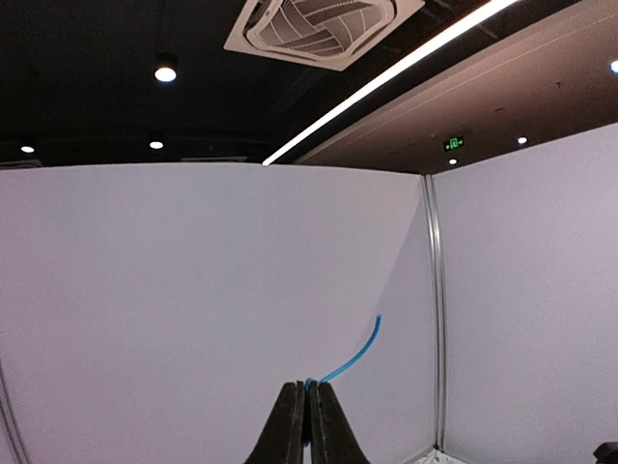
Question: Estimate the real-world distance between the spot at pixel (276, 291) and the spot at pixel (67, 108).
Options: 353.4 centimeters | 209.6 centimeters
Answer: 353.4 centimeters

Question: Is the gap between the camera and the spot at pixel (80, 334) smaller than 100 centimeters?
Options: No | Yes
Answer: Yes

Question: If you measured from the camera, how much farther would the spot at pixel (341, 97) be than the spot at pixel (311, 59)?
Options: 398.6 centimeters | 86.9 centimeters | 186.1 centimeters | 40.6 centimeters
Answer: 86.9 centimeters

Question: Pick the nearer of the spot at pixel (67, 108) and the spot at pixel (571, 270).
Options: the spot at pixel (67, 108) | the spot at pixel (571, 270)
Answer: the spot at pixel (571, 270)

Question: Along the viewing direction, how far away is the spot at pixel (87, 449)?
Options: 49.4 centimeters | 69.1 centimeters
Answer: 49.4 centimeters

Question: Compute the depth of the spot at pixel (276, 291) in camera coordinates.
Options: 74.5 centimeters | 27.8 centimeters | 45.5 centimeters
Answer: 74.5 centimeters

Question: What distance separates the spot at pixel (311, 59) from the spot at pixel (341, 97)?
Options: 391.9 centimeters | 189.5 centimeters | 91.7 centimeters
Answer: 91.7 centimeters

